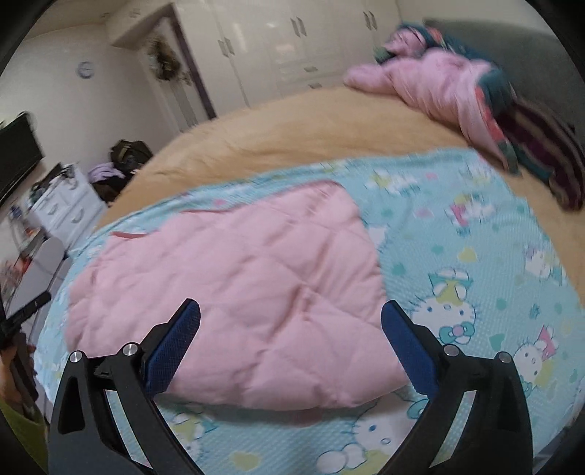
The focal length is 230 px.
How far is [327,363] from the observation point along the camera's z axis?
0.529ft

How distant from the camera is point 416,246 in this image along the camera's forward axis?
0.297 meters

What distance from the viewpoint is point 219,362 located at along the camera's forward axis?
16.5 centimetres

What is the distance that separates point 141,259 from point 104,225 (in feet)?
2.226

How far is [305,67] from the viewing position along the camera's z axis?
186.4cm

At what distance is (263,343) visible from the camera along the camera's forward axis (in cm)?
17.4

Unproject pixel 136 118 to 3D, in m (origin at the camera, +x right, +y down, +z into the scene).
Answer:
(-1.947, -1.535, 2.011)

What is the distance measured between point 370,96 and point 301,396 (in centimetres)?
132.5

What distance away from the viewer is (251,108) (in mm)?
1379

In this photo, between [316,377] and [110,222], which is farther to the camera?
[110,222]

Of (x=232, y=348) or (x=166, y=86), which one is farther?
(x=166, y=86)

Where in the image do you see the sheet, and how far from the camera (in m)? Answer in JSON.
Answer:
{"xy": [475, 255], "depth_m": 0.250}

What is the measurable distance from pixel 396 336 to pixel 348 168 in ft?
1.446

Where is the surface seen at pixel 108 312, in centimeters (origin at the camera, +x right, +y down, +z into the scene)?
(-25.0, 10.1, 22.0)

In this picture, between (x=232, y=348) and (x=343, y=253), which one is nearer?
(x=232, y=348)

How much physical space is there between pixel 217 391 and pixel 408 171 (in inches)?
19.92

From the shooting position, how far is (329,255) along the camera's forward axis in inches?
8.78

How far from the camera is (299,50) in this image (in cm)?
171.8
